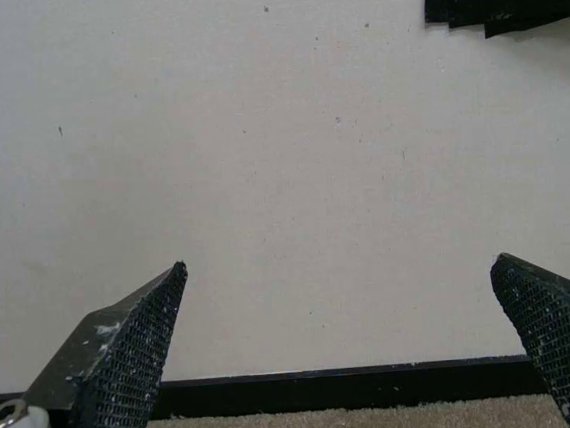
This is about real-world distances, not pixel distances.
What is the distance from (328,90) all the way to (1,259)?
473mm

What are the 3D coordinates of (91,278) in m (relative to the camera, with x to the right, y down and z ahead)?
(-0.265, 0.067, 0.536)

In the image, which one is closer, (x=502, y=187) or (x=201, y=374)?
(x=502, y=187)

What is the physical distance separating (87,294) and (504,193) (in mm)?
561

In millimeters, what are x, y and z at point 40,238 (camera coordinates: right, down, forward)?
(-325, 25, 524)

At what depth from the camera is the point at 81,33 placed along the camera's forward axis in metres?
0.44

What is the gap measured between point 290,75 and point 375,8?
0.345ft

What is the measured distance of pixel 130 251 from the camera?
0.52 meters

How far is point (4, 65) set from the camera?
0.46 m

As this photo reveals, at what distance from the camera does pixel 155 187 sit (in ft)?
1.60

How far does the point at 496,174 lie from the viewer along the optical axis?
44.8 cm

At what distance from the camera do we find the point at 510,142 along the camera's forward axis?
43.5cm

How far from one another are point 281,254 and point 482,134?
26.9 cm

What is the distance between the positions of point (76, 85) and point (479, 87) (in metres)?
0.46

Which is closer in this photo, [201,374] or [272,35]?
[272,35]

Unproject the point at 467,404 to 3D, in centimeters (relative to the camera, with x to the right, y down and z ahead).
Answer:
(27.0, 21.2, 53.8)

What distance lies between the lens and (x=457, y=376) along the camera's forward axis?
1.743 feet

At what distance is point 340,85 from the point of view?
1.422 feet

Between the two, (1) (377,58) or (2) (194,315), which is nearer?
(1) (377,58)

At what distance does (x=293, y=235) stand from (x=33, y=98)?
0.33 metres

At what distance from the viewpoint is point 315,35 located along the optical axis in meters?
0.42
